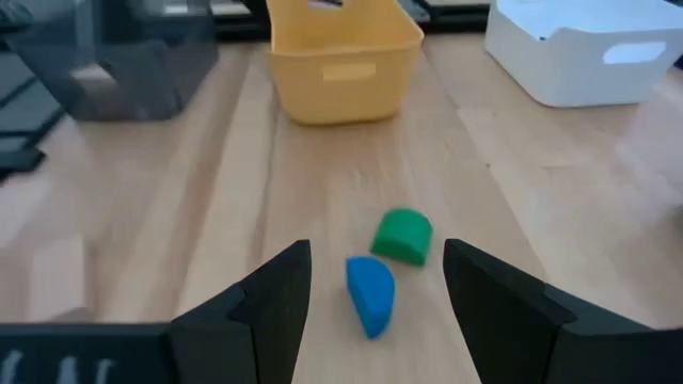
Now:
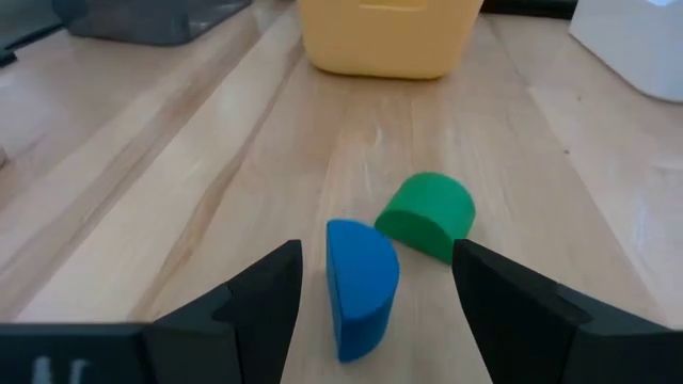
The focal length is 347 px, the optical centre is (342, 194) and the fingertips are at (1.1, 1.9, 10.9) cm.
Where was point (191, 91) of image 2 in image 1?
[203, 164]
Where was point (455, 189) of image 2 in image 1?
[419, 219]
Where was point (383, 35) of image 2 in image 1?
[346, 96]
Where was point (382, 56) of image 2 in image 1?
[346, 109]
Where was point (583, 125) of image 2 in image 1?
[498, 139]
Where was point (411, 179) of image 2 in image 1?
[389, 214]
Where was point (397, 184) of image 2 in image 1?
[379, 216]
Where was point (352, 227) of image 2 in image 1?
[363, 261]
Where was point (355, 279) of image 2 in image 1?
[370, 293]
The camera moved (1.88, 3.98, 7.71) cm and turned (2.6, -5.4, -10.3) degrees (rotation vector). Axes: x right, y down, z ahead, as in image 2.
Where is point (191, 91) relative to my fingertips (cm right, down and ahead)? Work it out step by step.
In image 1: (203, 164)
Lens distortion: small
Corrected for the turn = (203, 164) rotated by (-2.6, 5.4, 10.3) degrees = (246, 160)
Disparity in y = 160 − 91 = 69 px
Pixels from centre = 160 − 194 = -34 px
Depth = (focal length × move down − pixels from centre × move ahead) / disparity = (347 × 3.98 − (-34) × 7.71) / 69 = (1381.06 − (-262.14)) / 69 = 1643.2 / 69 = 23.8 cm
Right of the camera = (x − centre x) × depth / focal length = (191 − 342) × 23.8 / 347 = -10.4 cm
Down from the camera = (y − centre y) × depth / focal length = (91 − 194) × 23.8 / 347 = -7.1 cm
Offset = (right, down, depth) − fingertips = (-10.4, -7.1, 23.8) − (1.1, 1.9, 10.9) = (-11.5, -9.0, 12.9) cm
If I closed now, would that point be between the fingertips? no
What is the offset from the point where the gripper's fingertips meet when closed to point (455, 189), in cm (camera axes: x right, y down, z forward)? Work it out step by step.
In image 1: (419, 219)
Lens distortion: small
Corrected for the turn = (419, 219) rotated by (-2.6, 5.4, 10.3) degrees = (447, 252)
Disparity in y = 252 − 189 = 63 px
Pixels from centre = 252 − 194 = 58 px
Depth = (focal length × move down − pixels from centre × move ahead) / disparity = (347 × 3.98 − 58 × 7.71) / 63 = (1381.06 − 447.18) / 63 = 933.88 / 63 = 14.8 cm
Right of the camera = (x − centre x) × depth / focal length = (455 − 342) × 14.8 / 347 = 4.8 cm
Down from the camera = (y − centre y) × depth / focal length = (189 − 194) × 14.8 / 347 = -0.2 cm
Offset = (right, down, depth) − fingertips = (4.8, -0.2, 14.8) − (1.1, 1.9, 10.9) = (3.7, -2.1, 3.9) cm
If I closed now, would that point be between the fingertips? no
